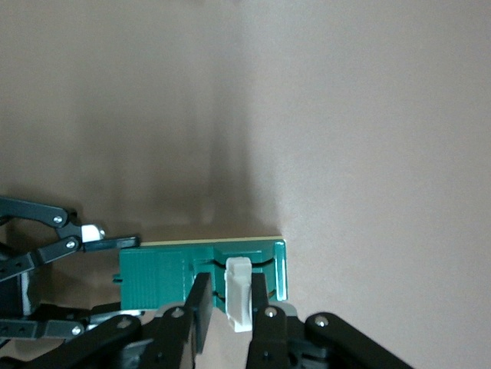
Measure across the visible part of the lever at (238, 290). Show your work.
Real size ≈ 3.5 cm
Opposite edges: (238, 257), (238, 332)
Apparent size = 332 − 257 = 75 px
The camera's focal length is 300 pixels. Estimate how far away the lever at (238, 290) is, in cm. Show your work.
Distance = focal length × real size / apparent size = 300 × 3.5 / 75 = 14.0 cm
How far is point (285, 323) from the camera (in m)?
0.112
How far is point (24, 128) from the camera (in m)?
0.234
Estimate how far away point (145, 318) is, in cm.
23.5
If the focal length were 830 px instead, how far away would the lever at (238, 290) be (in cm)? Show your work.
Distance = focal length × real size / apparent size = 830 × 3.5 / 75 = 38.7 cm
